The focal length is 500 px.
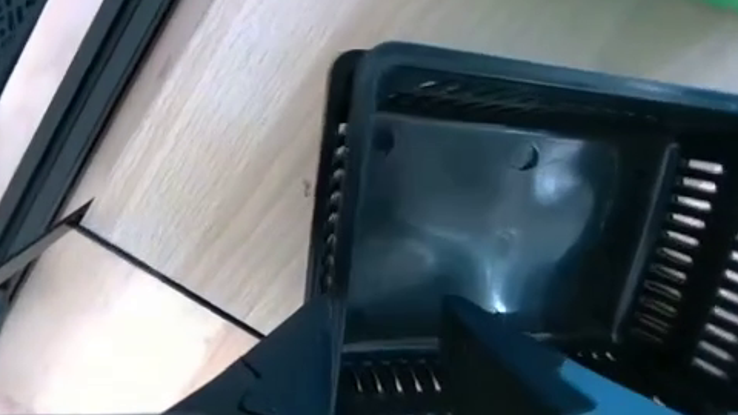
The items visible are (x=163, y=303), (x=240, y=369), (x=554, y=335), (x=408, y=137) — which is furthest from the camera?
(x=163, y=303)

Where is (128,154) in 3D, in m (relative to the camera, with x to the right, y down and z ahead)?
(-0.092, -0.020, 0.186)

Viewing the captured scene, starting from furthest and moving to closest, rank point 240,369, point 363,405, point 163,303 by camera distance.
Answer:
point 163,303, point 363,405, point 240,369

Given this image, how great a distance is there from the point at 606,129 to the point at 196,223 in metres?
0.158

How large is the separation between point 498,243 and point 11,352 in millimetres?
247

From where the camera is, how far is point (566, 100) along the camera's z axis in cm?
14.4

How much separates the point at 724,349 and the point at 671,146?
73mm

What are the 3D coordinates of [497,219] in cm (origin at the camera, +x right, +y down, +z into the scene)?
(4.8, 0.5, 19.2)

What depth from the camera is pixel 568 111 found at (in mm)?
166

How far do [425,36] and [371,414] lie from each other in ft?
0.438

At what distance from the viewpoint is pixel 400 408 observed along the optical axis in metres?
0.158

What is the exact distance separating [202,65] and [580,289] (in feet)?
0.555

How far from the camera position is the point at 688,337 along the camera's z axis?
182mm

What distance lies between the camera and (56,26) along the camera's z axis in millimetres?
203

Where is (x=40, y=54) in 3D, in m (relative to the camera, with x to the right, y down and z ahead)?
(-0.139, -0.065, 0.205)

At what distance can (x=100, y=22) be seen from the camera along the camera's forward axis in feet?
0.651

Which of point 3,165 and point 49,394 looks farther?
point 49,394

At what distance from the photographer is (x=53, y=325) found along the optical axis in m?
0.240

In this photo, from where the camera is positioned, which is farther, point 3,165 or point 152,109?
point 3,165

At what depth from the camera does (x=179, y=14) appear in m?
0.202

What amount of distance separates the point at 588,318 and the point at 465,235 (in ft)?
0.205

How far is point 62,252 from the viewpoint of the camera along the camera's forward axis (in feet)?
0.759

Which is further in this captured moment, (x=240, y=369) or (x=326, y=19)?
(x=326, y=19)
